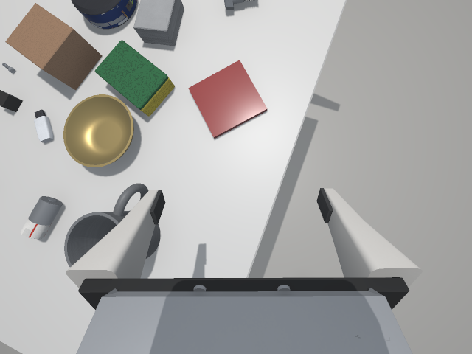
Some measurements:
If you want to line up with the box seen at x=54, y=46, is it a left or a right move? Left
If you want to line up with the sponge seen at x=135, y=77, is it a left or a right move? Left
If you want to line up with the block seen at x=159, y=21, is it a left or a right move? Left
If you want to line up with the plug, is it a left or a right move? Left
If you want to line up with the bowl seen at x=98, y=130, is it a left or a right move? Left
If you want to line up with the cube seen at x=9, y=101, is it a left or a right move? Left
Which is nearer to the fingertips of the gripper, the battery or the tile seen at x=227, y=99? The tile
